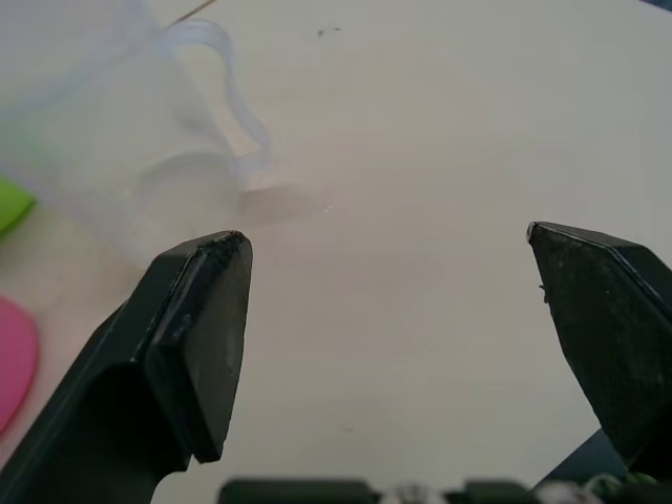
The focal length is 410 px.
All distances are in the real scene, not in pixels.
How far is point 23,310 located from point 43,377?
0.130 feet

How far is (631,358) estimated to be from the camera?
6.3 centimetres

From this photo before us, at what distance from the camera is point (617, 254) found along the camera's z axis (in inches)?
2.72

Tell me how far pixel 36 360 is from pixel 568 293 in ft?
0.713

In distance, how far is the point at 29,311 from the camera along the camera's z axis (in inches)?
7.94

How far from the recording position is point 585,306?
75 millimetres

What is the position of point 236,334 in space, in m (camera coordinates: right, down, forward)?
(-0.020, 0.017, 0.083)

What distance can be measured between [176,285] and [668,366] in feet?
0.240

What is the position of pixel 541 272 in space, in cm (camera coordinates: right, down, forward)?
(4.7, 0.5, 9.4)

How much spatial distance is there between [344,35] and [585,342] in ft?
0.937

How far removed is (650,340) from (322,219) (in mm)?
156

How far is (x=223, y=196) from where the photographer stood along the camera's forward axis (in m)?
0.210

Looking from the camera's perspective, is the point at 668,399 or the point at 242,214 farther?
the point at 242,214

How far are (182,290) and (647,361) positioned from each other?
0.071 metres

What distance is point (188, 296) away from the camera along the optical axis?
0.208 feet

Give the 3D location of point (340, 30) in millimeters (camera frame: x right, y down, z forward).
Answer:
(3, -161, 301)

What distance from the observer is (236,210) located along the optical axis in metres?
0.212

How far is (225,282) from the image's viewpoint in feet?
0.245

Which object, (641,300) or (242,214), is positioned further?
(242,214)

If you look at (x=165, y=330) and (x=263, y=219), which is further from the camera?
(x=263, y=219)

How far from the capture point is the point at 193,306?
2.47 inches
